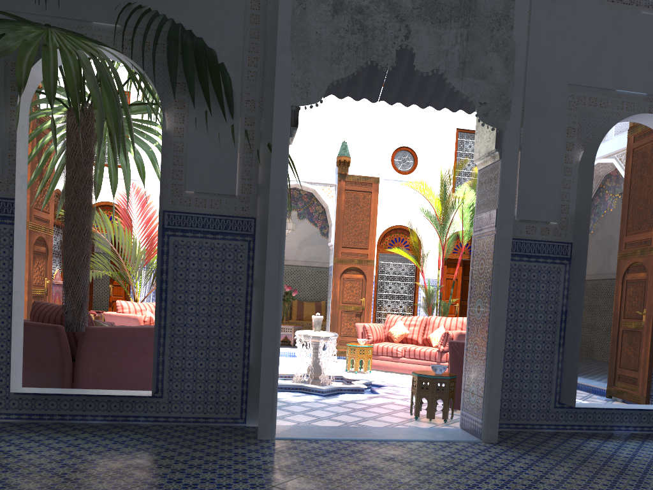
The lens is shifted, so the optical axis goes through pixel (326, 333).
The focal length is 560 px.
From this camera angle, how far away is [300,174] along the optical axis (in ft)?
24.7

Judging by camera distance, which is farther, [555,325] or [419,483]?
[555,325]

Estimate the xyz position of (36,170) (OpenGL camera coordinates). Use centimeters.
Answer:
(-198, 111, -380)

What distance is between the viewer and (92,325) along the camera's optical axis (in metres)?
3.53

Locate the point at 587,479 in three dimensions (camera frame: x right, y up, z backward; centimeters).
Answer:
(110, -61, -235)

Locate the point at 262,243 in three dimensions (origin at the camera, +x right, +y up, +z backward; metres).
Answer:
(-0.34, 0.48, -2.96)

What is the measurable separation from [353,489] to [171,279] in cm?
149

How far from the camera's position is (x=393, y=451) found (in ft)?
8.64

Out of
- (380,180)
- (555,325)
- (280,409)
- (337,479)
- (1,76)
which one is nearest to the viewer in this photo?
(337,479)

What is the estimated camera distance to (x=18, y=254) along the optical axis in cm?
267

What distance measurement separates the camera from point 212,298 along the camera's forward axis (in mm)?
2922

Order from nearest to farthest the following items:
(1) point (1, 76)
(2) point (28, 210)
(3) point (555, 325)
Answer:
(1) point (1, 76) → (3) point (555, 325) → (2) point (28, 210)

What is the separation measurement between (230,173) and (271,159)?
342 millimetres

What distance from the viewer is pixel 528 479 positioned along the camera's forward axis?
7.56 ft

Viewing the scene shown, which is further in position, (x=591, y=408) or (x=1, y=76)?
(x=591, y=408)

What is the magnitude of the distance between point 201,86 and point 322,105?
5.14 m

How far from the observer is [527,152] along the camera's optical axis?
124 inches

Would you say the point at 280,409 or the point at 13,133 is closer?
the point at 13,133

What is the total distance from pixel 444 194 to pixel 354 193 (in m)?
1.38

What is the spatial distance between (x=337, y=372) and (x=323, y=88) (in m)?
3.94

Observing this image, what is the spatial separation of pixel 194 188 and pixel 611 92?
2430 millimetres

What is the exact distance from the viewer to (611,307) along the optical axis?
29.0 ft

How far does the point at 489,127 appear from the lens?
9.58 feet
